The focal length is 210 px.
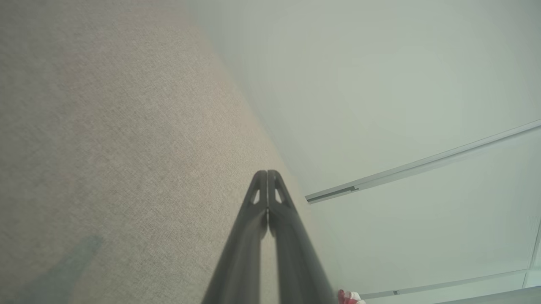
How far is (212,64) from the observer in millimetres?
377

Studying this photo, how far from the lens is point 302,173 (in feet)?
3.116

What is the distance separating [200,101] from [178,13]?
183mm

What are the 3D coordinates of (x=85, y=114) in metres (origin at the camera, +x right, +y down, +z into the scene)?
(-0.144, -0.036, 0.152)

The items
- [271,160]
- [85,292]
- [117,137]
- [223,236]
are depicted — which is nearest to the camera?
[85,292]

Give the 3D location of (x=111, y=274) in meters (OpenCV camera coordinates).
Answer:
(-0.113, 0.080, 0.139)

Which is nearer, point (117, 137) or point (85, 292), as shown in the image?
point (85, 292)

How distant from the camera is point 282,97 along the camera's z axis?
777 mm

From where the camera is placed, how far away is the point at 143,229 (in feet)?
0.541

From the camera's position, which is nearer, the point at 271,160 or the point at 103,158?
the point at 103,158

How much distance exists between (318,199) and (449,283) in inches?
31.55

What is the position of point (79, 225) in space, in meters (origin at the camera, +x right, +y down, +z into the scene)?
(-0.128, 0.043, 0.131)

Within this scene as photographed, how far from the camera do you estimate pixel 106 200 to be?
0.485 feet

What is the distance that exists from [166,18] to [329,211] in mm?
991

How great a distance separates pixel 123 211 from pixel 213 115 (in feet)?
0.613

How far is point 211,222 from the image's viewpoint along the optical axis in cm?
22.9

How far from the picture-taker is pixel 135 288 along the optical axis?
0.148 m

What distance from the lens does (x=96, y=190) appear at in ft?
0.475

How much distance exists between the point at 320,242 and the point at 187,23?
589 millimetres

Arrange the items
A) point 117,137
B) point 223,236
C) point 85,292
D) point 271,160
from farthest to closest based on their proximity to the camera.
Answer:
point 271,160 → point 223,236 → point 117,137 → point 85,292

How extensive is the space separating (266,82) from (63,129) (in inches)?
26.62

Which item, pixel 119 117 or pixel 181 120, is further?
pixel 181 120

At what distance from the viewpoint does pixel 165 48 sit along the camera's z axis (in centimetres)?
26.5
